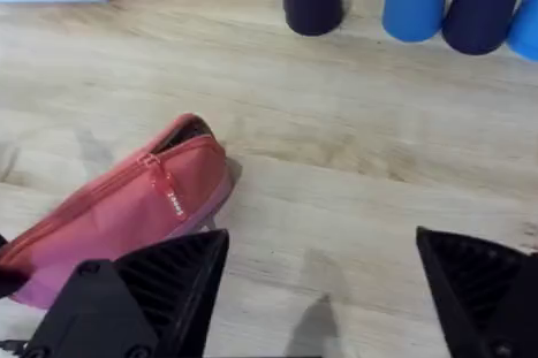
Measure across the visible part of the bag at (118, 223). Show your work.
Real size ≈ 22.8 cm
Edge pixels: (13, 300), (223, 148)
Apparent size = √((223 − 13)² + (300 − 148)²) = 259 px
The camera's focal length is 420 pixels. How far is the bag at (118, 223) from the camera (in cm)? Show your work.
Depth = focal length × real size ÷ apparent size = 420 × 22.8 ÷ 259 = 37.0 cm
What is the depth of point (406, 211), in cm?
43.1
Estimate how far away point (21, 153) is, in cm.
49.1
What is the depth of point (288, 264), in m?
0.42
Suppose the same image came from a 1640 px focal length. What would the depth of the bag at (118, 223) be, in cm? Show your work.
Depth = focal length × real size ÷ apparent size = 1640 × 22.8 ÷ 259 = 144.4 cm
